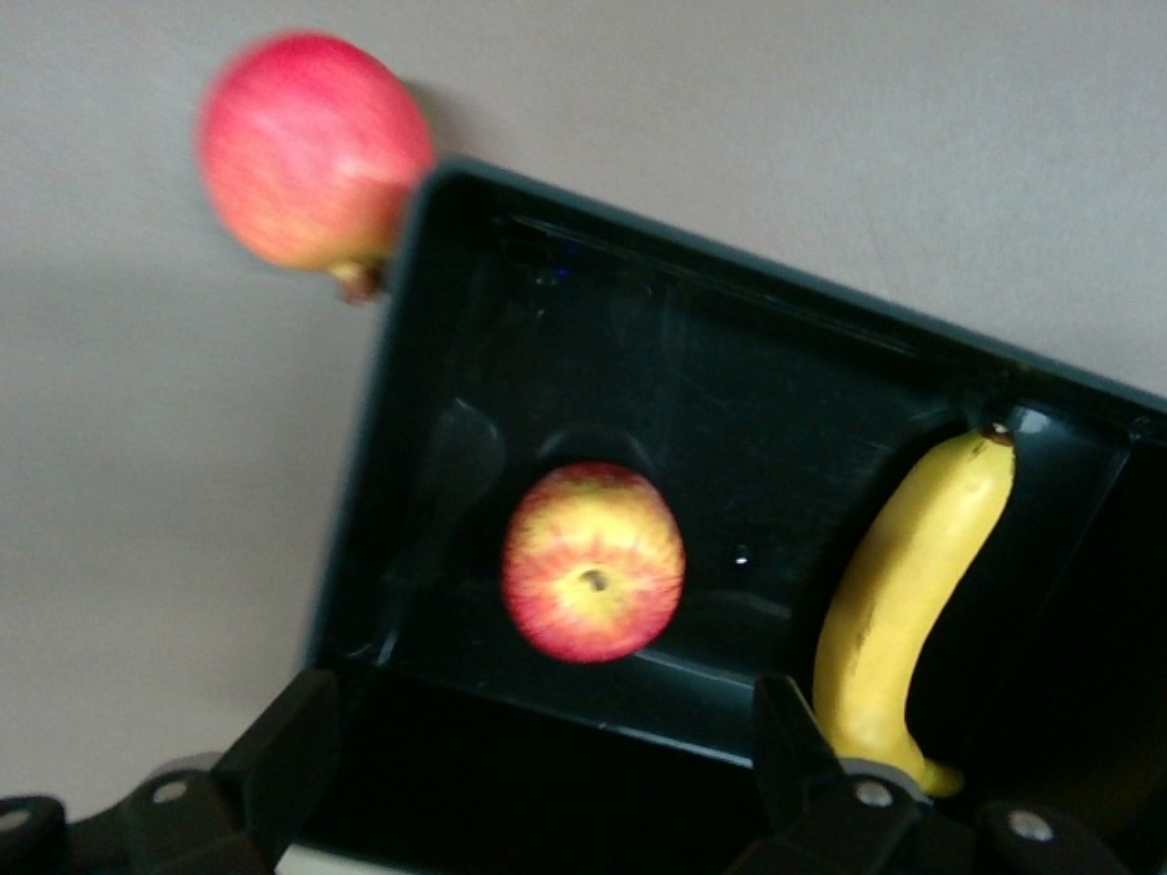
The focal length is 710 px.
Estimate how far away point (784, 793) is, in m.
0.126
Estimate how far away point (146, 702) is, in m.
0.350
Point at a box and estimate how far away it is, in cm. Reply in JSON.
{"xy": [560, 327], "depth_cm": 29.8}
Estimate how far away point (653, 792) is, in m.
0.328
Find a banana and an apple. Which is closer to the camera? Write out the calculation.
Banana: at (938, 518), depth ≈ 28.6 cm
Apple: at (593, 551), depth ≈ 25.3 cm
Compare the depths: 25.3 < 28.6
Answer: apple
